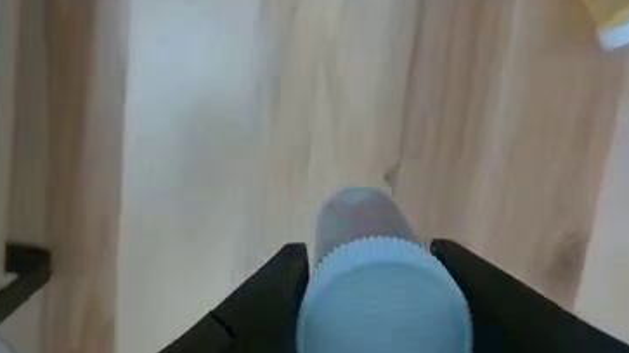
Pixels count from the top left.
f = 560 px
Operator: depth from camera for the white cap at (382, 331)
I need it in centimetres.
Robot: 7.7 centimeters
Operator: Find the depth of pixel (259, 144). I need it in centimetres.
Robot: 20.3 centimeters
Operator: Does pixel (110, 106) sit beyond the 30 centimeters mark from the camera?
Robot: no
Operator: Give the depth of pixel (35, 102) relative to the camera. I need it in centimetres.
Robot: 19.8 centimeters
